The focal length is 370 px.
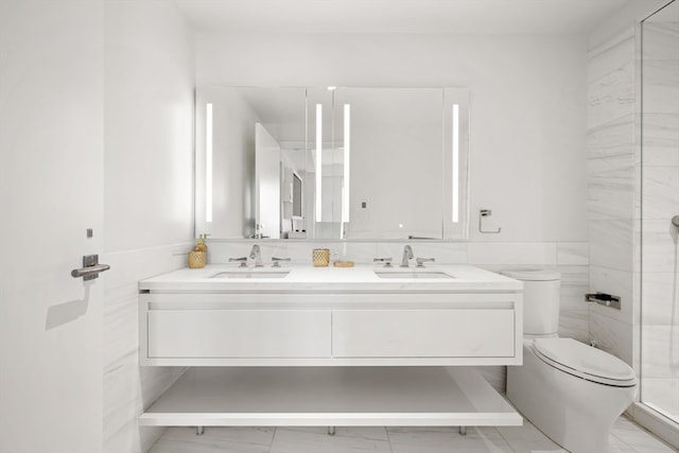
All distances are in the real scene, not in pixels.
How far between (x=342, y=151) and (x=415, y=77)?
26.8 inches

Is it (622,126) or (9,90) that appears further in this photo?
(622,126)

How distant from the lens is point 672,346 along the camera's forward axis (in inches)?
79.5

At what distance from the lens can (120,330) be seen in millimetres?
1539

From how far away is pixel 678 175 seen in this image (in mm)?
2008

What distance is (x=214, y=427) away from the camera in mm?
2070

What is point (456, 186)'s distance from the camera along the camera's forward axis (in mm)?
2354

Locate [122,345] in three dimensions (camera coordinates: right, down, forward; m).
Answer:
(-0.92, 0.50, 1.56)

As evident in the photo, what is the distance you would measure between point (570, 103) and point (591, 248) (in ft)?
3.14

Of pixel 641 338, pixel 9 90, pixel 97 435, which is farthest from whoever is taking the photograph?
pixel 641 338

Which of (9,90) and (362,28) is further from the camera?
(362,28)

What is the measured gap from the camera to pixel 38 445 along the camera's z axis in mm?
1075

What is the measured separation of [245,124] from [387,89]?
3.06 feet

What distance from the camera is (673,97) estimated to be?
6.59ft

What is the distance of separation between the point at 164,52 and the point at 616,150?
262cm

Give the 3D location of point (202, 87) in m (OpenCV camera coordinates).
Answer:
(-0.88, -0.89, 2.34)

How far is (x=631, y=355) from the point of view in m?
2.07

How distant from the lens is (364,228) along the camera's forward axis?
2350mm

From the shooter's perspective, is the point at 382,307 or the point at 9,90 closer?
the point at 9,90

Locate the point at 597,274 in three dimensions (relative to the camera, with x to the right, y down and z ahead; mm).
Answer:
(1640, 303, 2328)

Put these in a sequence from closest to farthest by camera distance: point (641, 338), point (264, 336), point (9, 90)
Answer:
point (9, 90), point (264, 336), point (641, 338)

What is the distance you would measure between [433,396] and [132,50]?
7.18 feet

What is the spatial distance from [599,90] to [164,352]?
2902 mm
